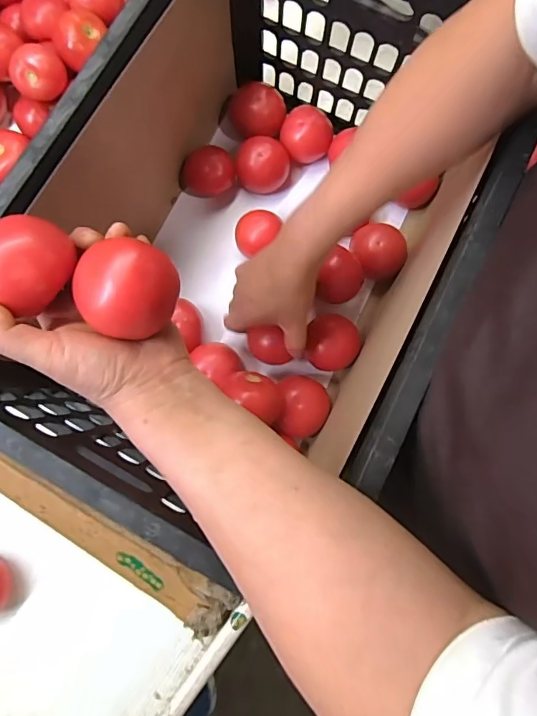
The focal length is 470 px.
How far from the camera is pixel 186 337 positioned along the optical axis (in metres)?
0.53

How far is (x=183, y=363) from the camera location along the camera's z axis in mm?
317

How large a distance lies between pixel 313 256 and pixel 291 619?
0.28 metres

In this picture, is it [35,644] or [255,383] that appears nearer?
[255,383]

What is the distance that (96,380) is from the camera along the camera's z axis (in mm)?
285

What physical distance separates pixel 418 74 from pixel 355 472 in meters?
0.28

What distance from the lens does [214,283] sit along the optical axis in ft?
1.89

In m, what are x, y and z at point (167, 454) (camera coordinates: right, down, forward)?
(-0.061, 0.055, 0.290)

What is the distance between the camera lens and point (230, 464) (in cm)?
28.4

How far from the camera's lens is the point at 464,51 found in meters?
0.28

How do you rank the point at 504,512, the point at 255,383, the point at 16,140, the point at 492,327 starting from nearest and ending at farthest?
the point at 504,512, the point at 492,327, the point at 255,383, the point at 16,140

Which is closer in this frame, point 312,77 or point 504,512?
point 504,512

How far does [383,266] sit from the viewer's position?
54.4 cm

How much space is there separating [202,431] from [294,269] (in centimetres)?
19.9

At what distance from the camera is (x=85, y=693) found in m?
0.56

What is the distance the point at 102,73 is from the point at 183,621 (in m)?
0.55

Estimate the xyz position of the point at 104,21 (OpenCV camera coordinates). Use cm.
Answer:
(-20.4, -41.9, 52.9)

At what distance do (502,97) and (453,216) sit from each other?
0.454 feet

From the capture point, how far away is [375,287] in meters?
0.57

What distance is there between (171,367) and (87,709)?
0.46 meters

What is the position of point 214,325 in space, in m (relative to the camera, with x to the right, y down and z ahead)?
(-0.066, -0.043, 0.575)

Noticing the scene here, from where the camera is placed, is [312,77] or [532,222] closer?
[532,222]

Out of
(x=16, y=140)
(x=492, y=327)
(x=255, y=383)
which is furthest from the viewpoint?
(x=16, y=140)
